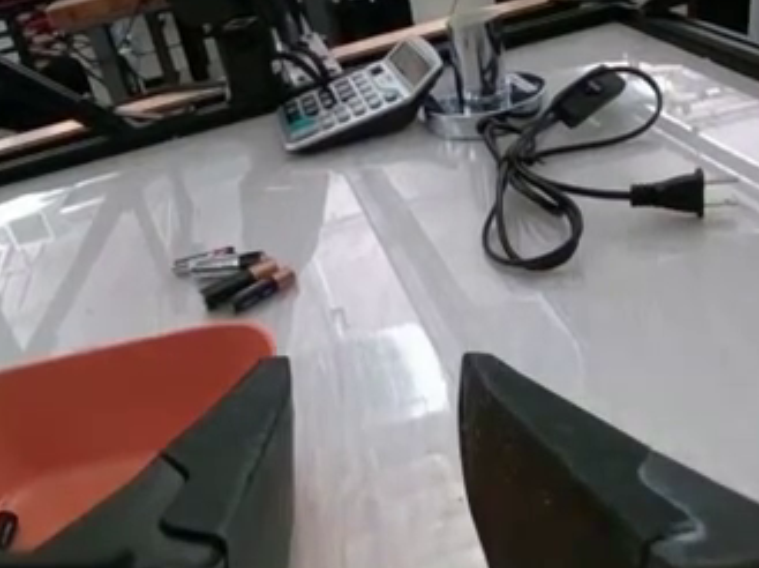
The distance separating the plug at (679, 192) from the fingertips is 34.6 cm.
